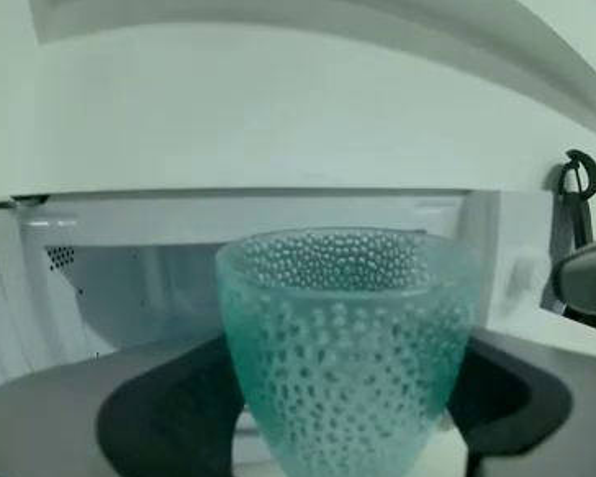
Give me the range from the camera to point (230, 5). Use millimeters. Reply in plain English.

It's 348 mm away.

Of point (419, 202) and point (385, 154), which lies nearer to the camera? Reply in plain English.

It looks like point (419, 202) is nearer.

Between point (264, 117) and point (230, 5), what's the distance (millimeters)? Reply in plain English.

It's about 237 mm.

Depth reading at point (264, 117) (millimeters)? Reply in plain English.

I'd estimate 404 mm.

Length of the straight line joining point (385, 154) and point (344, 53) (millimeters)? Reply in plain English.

~223 mm

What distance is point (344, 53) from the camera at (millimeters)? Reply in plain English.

It's about 398 mm away.

